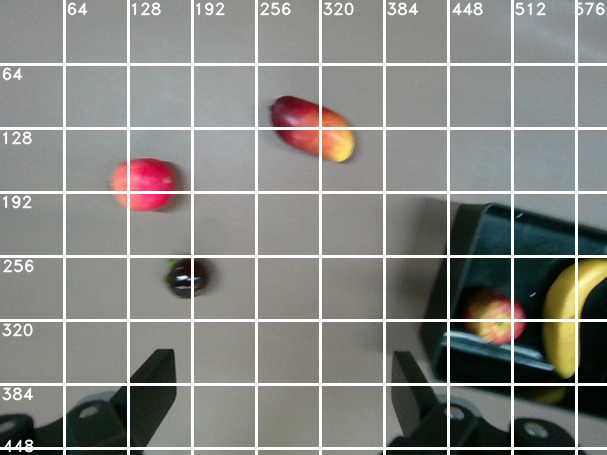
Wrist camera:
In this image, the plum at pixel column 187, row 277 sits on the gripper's left.
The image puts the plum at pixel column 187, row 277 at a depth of 520 mm.
